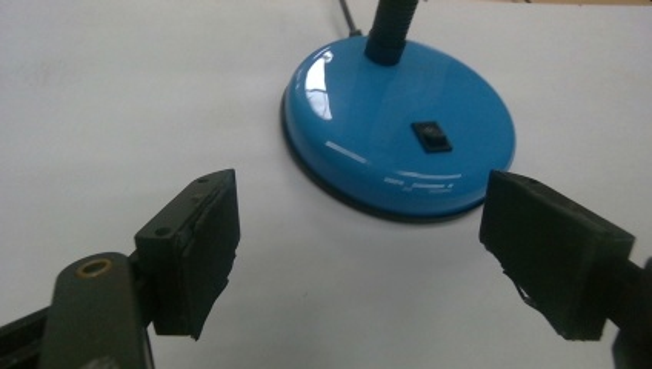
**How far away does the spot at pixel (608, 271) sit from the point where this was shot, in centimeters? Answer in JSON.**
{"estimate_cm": 6.6}

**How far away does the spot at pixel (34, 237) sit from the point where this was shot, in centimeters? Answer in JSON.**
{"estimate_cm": 14.4}

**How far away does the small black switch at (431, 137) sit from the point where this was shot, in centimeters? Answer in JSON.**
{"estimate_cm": 17.5}

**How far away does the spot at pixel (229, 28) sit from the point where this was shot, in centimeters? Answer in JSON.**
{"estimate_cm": 25.8}

